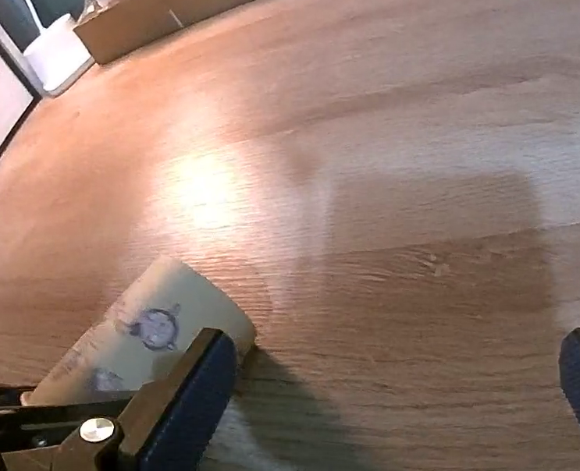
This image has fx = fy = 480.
### Estimate the real-world distance between pixel (185, 335) and pixel (52, 211). [mm]
281 millimetres

### What's nearer the camera in this picture, pixel (177, 165) or pixel (103, 76)?
Pixel (177, 165)

### checking depth order, pixel (265, 463) or pixel (338, 208) nearer the camera?
Pixel (265, 463)

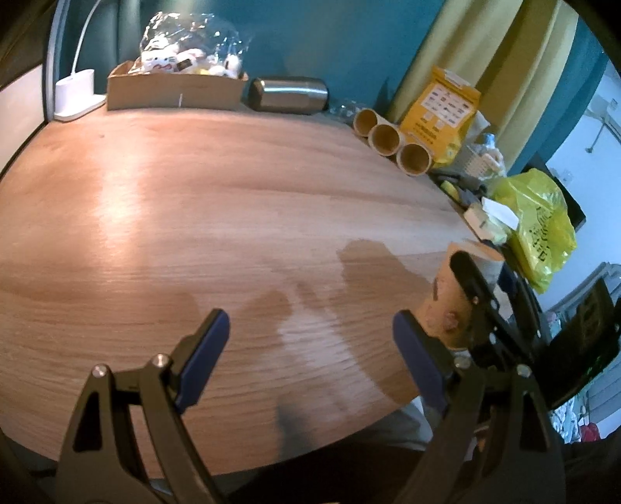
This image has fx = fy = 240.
### Estimate the real-world distance between pixel (114, 253) and pixel (333, 395). [mm]
195 millimetres

### What's nearer the camera in this picture, pixel (445, 305) or pixel (309, 147)?
Pixel (445, 305)

### checking depth order, pixel (114, 253) or pixel (487, 153) nearer the camera?
Pixel (114, 253)

